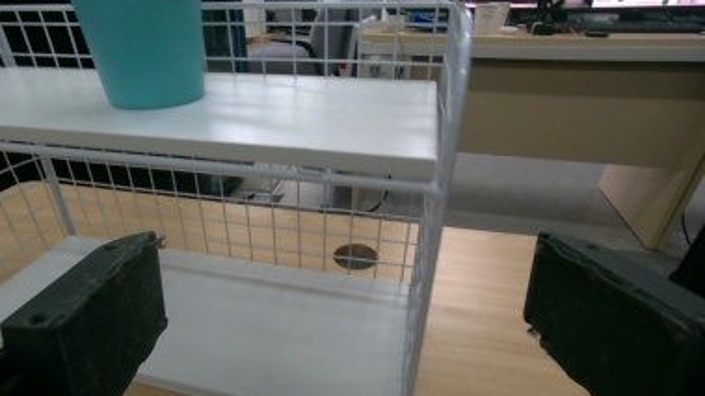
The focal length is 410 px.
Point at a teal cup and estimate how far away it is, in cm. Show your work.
Pixel: (142, 32)
Opposite edges: (92, 54), (203, 54)
Size in pixels = 203 - 92 = 111 px
Real size ~ 6.1 cm
Distance from the camera = focal length * real size / size in pixels = 410 * 6.1 / 111 = 22.5 cm
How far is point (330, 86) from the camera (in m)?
0.278
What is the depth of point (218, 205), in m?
0.562
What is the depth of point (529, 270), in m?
0.420
